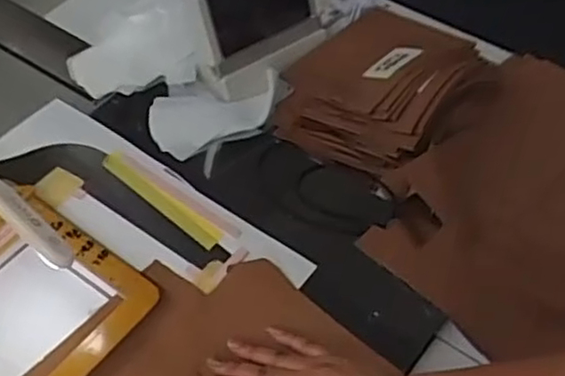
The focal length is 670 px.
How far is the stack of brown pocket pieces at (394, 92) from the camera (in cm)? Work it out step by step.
Edges: (425, 24), (314, 157)
Physical span ≈ 19.5 cm
Span in the image = √((425 − 314)² + (157 − 24)²) = 173 px
Distance = focal length × physical span ÷ span in the image = 670 × 19.5 ÷ 173 = 75.5 cm
